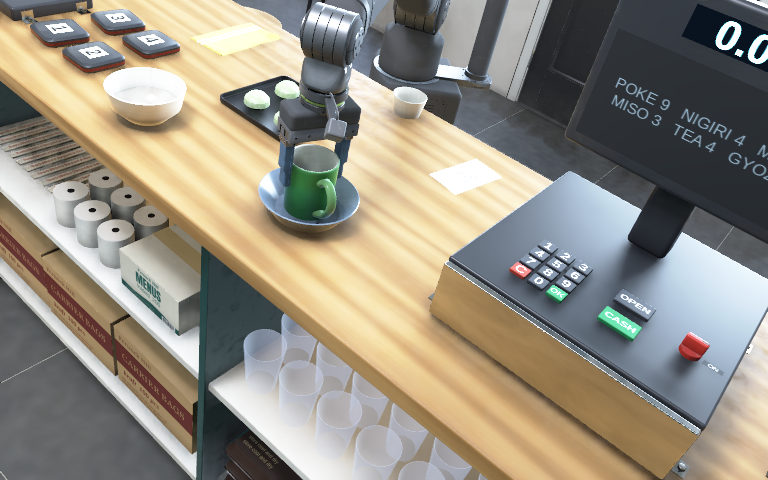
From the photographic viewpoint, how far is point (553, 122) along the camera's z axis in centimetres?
354.4

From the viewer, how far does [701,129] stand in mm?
822

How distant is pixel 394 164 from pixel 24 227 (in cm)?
112.2

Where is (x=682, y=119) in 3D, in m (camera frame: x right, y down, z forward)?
(0.375, -0.151, 0.832)

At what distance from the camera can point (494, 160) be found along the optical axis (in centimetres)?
130.6

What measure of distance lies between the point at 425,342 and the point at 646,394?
28.2 cm

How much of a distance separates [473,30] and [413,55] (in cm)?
221.2

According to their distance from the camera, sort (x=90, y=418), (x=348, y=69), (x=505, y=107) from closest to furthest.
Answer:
(x=348, y=69), (x=90, y=418), (x=505, y=107)

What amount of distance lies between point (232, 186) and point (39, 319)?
1.165m

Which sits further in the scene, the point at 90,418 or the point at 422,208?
the point at 90,418

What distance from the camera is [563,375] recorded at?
0.817 metres

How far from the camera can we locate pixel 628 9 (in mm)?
822

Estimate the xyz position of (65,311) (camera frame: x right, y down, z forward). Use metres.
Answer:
(-0.838, 0.188, 1.741)

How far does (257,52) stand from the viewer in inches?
58.02

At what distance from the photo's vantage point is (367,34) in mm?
3984

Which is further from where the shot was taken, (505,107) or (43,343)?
(505,107)

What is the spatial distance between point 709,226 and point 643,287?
2405 mm

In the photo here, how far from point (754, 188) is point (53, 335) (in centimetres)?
178.7

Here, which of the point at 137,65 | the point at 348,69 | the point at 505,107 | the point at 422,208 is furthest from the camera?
the point at 505,107

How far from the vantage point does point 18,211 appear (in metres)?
1.807

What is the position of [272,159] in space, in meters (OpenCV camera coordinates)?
(-0.196, -0.141, 1.161)

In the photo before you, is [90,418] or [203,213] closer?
[203,213]

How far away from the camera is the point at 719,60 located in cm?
78.0
